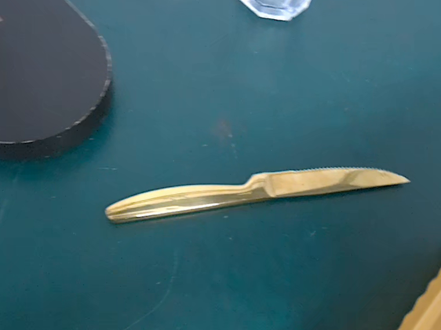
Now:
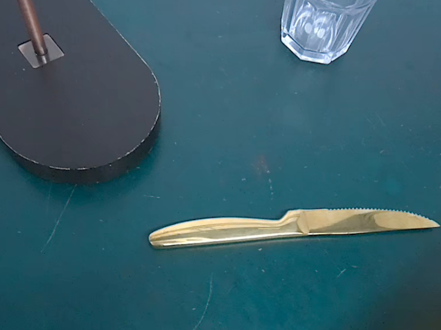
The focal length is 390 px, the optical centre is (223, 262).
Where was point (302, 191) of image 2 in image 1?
[267, 154]
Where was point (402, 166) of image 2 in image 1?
[369, 122]
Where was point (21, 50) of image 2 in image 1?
out of view
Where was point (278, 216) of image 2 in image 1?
[243, 181]
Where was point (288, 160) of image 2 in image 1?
[251, 122]
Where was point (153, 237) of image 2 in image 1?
[110, 211]
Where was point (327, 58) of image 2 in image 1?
[287, 15]
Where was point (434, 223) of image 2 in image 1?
[404, 179]
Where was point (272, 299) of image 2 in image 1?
[240, 266]
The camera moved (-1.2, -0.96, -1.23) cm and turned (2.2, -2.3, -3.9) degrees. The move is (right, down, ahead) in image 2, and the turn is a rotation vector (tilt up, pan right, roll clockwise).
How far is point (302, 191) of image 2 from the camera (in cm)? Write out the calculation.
In image 1: (267, 154)
Lens distortion: small, but non-square pixels can throw off triangulation
Depth ≈ 29.7 cm
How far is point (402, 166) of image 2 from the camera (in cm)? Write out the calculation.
In image 1: (369, 122)
Lens distortion: small, but non-square pixels can throw off triangulation
Depth ≈ 31.9 cm
